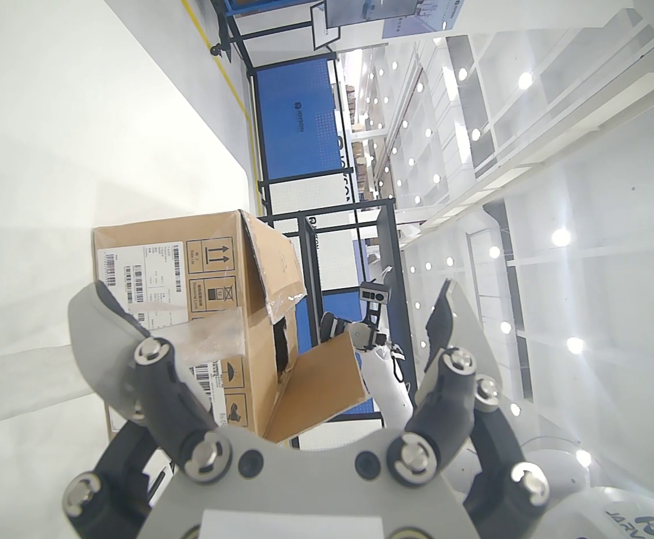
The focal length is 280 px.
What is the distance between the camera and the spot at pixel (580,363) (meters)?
3.30
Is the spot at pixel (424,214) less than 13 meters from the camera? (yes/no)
yes
